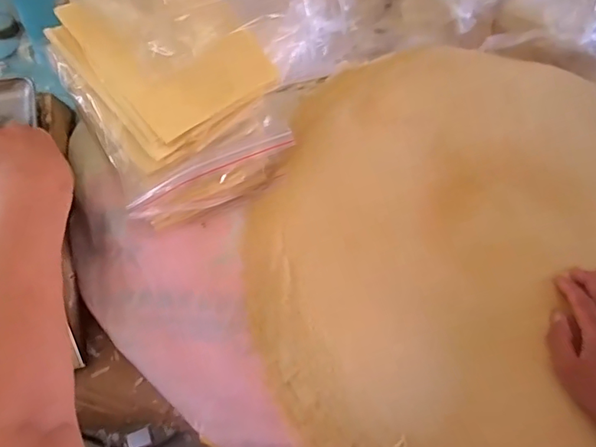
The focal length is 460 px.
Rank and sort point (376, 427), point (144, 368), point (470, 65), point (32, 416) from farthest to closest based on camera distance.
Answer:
point (470, 65)
point (144, 368)
point (376, 427)
point (32, 416)

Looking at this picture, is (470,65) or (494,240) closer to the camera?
(494,240)

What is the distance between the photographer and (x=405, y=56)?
2.172 ft

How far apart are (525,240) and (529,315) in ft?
0.30

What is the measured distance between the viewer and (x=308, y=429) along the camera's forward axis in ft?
1.42

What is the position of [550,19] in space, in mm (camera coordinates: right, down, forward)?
(341, -274, 622)

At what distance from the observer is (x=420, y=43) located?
2.249 feet

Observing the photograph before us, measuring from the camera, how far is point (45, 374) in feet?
0.88

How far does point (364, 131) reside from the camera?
549 mm

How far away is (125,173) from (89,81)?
9.8 cm

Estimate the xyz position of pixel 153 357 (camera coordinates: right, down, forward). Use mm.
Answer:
(-148, 138, 467)

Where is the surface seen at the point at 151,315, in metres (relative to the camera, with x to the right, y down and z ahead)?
(-0.154, 0.099, 0.484)

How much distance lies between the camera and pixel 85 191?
1.784 feet

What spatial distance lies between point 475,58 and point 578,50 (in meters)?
0.13

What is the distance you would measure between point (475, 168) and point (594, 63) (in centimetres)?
24.9

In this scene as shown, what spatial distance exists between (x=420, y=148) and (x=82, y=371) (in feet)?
1.50

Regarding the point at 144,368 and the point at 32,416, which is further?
the point at 144,368

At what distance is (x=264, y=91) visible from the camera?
495 mm

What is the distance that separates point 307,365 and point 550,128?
411mm

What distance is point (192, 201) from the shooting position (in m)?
0.51

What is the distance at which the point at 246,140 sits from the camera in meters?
0.52

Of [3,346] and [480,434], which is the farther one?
[480,434]

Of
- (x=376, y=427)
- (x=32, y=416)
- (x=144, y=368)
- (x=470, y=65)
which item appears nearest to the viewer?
(x=32, y=416)
